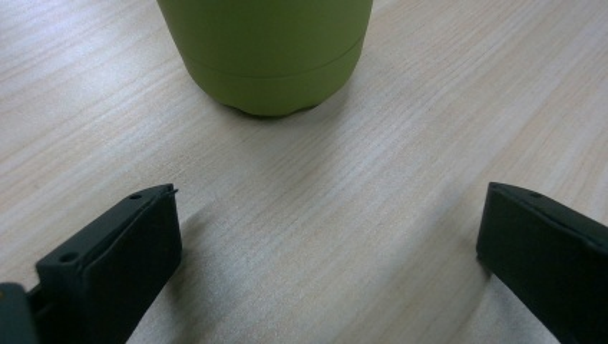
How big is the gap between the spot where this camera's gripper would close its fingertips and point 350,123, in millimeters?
28

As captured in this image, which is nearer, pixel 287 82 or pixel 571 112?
pixel 287 82

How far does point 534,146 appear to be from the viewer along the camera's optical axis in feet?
0.380

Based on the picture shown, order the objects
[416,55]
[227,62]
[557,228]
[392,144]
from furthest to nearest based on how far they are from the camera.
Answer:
[416,55], [392,144], [227,62], [557,228]

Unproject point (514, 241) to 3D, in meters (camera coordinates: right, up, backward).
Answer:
(0.048, -0.016, -0.071)

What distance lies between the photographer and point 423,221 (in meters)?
0.102

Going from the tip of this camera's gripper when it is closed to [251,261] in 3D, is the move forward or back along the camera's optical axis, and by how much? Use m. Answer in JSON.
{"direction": "back", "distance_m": 0.018}

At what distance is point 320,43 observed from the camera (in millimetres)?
91

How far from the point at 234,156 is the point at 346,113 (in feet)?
0.151

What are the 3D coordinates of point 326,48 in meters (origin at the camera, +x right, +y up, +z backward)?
(0.007, 0.037, -0.094)

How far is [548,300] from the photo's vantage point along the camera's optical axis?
0.062 metres

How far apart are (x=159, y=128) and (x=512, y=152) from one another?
0.132 metres

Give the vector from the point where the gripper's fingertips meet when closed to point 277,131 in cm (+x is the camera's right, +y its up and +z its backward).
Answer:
(-2.0, 2.3, -0.4)

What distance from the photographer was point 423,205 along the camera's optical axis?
0.105 metres

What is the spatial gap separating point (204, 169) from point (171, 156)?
0.045ft

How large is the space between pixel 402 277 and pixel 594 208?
7.2cm

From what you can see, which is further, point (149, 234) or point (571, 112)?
point (571, 112)

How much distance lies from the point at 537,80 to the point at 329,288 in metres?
0.123

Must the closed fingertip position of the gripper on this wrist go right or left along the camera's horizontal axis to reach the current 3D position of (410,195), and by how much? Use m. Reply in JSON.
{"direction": "right", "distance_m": 0.027}

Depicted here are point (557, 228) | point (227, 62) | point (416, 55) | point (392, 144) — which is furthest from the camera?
point (416, 55)

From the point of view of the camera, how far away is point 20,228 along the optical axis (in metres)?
0.099

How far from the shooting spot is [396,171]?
0.362 ft

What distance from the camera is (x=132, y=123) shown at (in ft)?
0.389

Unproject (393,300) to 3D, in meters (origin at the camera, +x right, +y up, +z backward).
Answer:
(0.026, -0.038, -0.091)

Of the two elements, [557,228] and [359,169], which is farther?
[359,169]

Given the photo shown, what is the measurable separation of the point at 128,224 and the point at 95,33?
0.123 metres

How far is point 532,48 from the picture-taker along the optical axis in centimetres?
14.0
